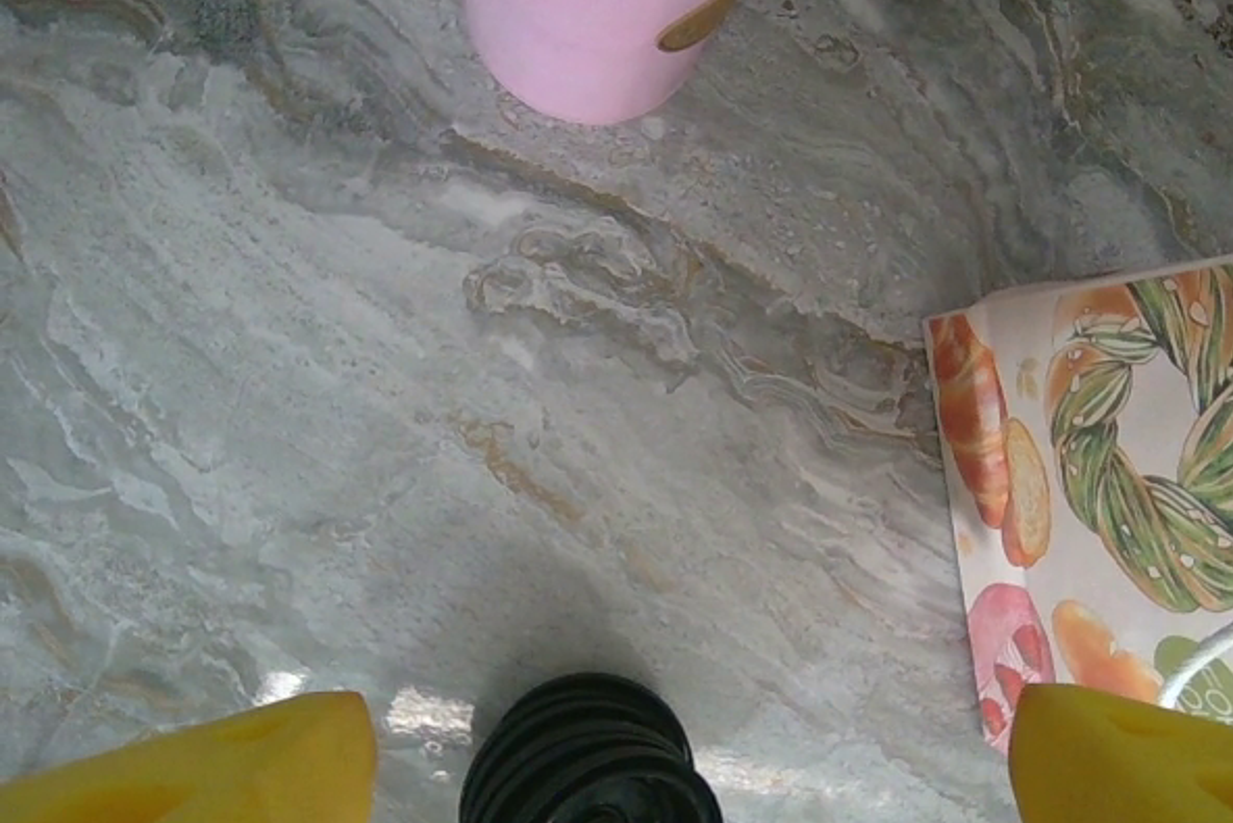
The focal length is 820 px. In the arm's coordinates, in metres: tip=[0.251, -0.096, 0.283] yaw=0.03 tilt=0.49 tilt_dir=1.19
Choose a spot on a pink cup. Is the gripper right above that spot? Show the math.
Pink cup: pixel (590, 17)
Spot straight below the gripper: (557, 508)
Error right in the image ≈ 0.004 m
Error up in the image ≈ 0.164 m
Image right, in the arm's axes = (cos(yaw), sin(yaw)) = (cos(0.03), sin(0.03)) = (1.000, 0.030)
Image up, in the arm's axes = (-sin(yaw), cos(yaw)) = (-0.030, 1.000)
Move = error right × image right + error up × image up = 0.004 × (1.000, 0.030) + 0.164 × (-0.030, 1.000) = (-0.001, 0.164) m
New position = tip + move = (0.251, -0.096) + (-0.001, 0.164) = (0.250, 0.068) m
Length of the move = √((-0.001)² + 0.164²) = 0.164 m
Lined up (within 0.02 m)? 0.164 ≥ 0.02, so no
